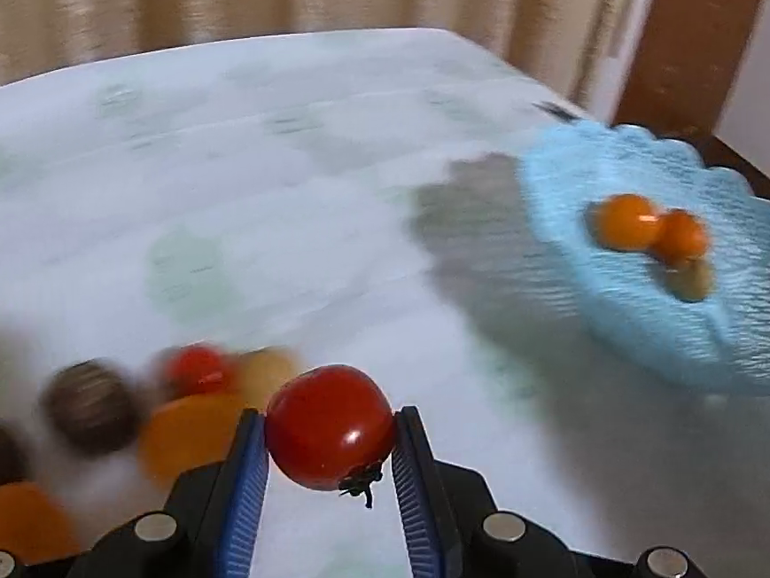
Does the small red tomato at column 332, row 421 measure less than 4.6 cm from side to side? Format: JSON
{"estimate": true}
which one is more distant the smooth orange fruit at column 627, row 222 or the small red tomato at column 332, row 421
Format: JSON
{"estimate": "smooth orange fruit"}
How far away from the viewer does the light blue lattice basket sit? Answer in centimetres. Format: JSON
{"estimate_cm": 24.8}
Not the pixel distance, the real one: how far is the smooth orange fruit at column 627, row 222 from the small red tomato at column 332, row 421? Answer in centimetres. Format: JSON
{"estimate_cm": 25.1}
